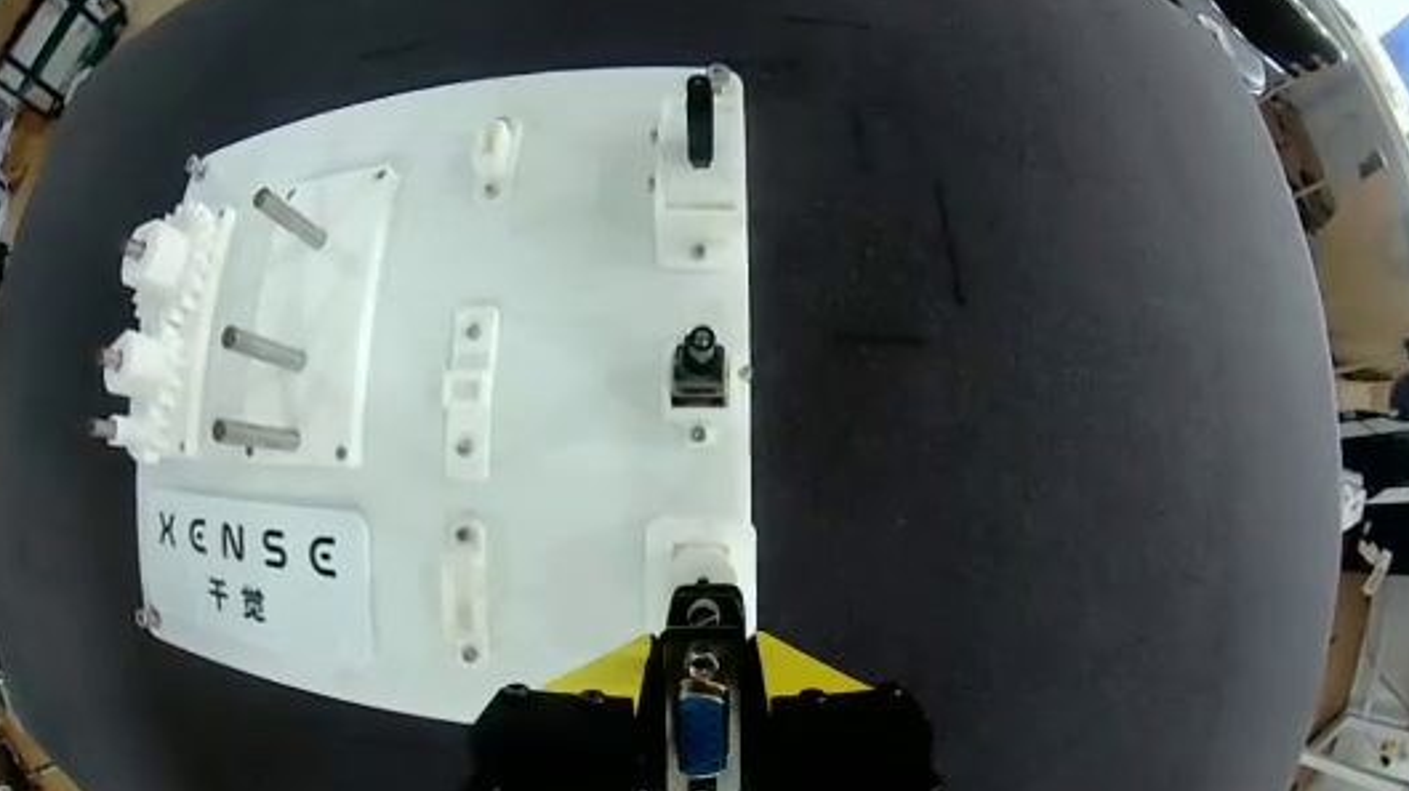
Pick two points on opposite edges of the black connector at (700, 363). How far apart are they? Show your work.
Real size ≈ 2.3 cm
Edges: (700, 326), (700, 406)
Size in pixels = 406 − 326 = 80 px
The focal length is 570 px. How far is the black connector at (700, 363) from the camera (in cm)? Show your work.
Distance from the camera = focal length × real size / size in pixels = 570 × 2.3 / 80 = 16.4 cm
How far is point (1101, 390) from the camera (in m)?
0.206
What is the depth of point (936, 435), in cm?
19.8
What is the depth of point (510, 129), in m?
0.186
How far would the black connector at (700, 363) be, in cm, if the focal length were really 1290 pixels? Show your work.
Distance from the camera = focal length × real size / size in pixels = 1290 × 2.3 / 80 = 37.1 cm
